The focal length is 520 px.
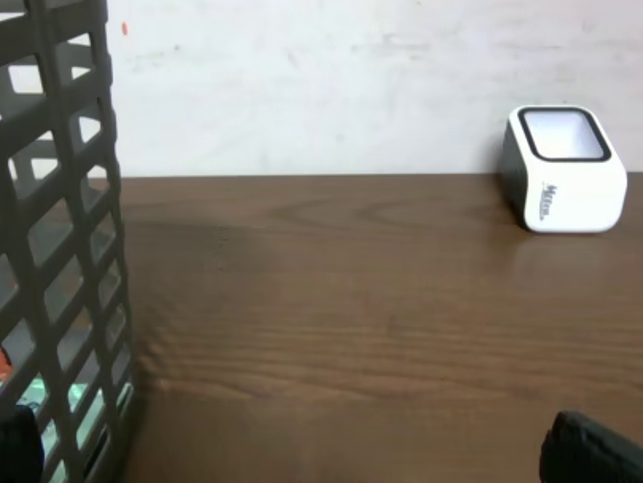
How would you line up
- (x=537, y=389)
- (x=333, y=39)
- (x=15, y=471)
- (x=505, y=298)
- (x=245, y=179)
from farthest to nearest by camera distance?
(x=245, y=179) → (x=333, y=39) → (x=505, y=298) → (x=537, y=389) → (x=15, y=471)

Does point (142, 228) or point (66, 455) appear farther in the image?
point (142, 228)

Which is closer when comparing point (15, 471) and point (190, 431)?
point (15, 471)

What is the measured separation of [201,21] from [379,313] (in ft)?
1.194

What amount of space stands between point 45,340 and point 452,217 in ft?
1.386

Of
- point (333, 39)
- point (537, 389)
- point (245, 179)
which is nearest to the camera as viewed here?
point (537, 389)

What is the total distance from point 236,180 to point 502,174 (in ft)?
0.998

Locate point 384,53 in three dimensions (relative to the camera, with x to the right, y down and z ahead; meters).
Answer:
(0.066, -0.200, 0.561)

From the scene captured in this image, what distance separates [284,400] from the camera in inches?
12.43

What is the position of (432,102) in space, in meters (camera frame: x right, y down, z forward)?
(0.122, -0.153, 0.587)

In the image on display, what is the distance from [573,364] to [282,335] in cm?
19.6

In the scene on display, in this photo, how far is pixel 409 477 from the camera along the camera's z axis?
272 millimetres

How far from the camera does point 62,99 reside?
17.4 cm

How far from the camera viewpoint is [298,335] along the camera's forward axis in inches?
14.50

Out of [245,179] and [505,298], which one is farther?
[245,179]

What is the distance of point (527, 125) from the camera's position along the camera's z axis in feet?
1.728

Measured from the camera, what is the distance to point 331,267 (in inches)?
17.66

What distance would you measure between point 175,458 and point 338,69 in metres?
0.433

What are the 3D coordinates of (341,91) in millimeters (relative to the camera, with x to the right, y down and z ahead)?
(21, -166, 581)

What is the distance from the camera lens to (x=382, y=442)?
11.44 inches

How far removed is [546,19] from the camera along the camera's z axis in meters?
0.548

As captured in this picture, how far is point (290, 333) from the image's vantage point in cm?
37.0

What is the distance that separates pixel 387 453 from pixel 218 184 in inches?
15.47
